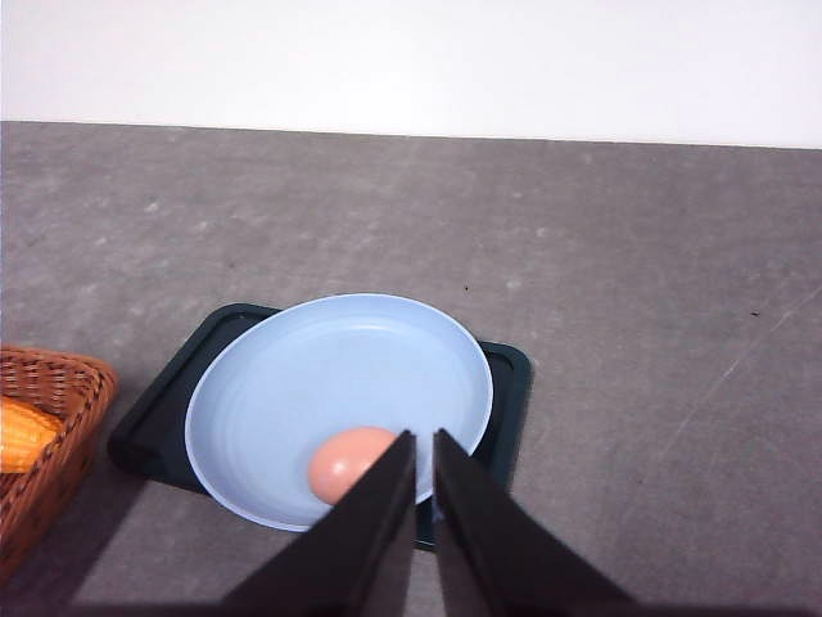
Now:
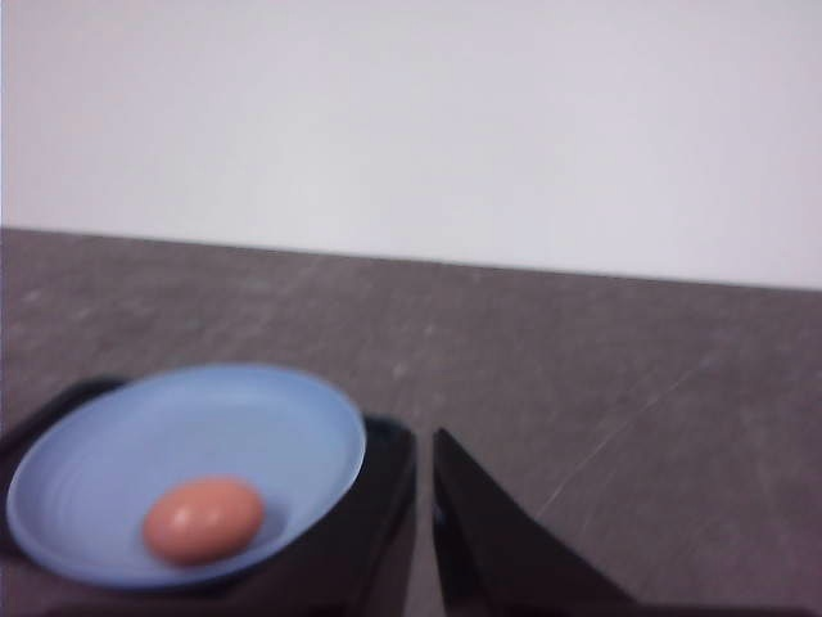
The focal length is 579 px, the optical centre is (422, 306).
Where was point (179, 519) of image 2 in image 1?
[338, 470]
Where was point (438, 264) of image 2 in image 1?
[544, 143]
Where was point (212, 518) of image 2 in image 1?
[366, 468]
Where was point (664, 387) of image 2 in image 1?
[802, 297]
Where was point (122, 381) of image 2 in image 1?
[254, 305]
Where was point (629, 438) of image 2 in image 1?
[761, 362]
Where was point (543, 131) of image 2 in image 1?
out of view
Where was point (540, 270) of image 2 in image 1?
[659, 144]
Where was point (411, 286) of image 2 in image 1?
[517, 175]
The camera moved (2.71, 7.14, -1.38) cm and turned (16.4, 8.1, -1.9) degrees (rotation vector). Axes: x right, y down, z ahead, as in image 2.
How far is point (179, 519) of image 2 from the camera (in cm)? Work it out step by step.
In image 1: (338, 470)
Lens distortion: small
Corrected for the turn = (338, 470) rotated by (-16.4, -8.1, 1.9) degrees = (224, 676)
Shift in y = 676 - 519 = 157 px
Pixels from centre = 676 - 306 = 370 px
Depth = (focal length · move down - pixels from centre · move ahead) / shift = (579 · 7.14 - 370 · (-1.38)) / 157 = (4134.06 - (-510.6)) / 157 = 4644.66 / 157 = 29.6 cm
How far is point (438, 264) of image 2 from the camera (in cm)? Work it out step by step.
In image 1: (544, 143)
Lens distortion: small
Corrected for the turn = (544, 143) rotated by (-16.4, -8.1, 1.9) degrees = (459, 317)
Shift in y = 317 - 264 = 53 px
Pixels from centre = 317 - 306 = 11 px
Depth = (focal length · move down - pixels from centre · move ahead) / shift = (579 · 7.14 - 11 · (-1.38)) / 53 = (4134.06 - (-15.18)) / 53 = 4149.24 / 53 = 78.3 cm
